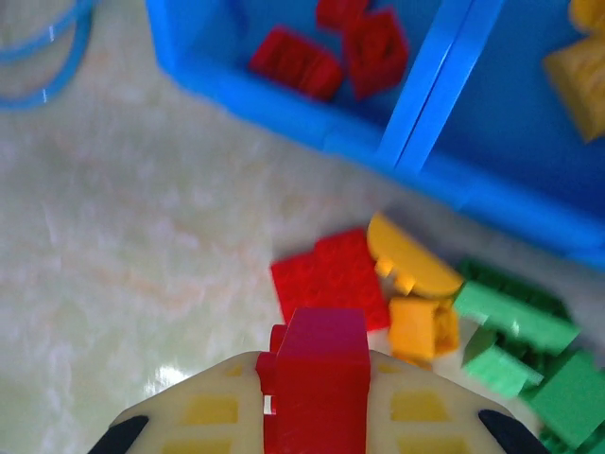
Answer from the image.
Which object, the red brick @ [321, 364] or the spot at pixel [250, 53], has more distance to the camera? The spot at pixel [250, 53]
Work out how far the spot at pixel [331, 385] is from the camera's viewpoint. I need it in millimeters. Around 80 millimeters
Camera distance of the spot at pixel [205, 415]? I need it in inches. Around 2.8 inches
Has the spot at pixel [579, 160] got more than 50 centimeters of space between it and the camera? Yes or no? No
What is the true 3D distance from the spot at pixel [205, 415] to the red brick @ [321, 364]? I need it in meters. Around 0.025 meters
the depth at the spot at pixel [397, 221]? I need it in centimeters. Around 24.8 centimeters
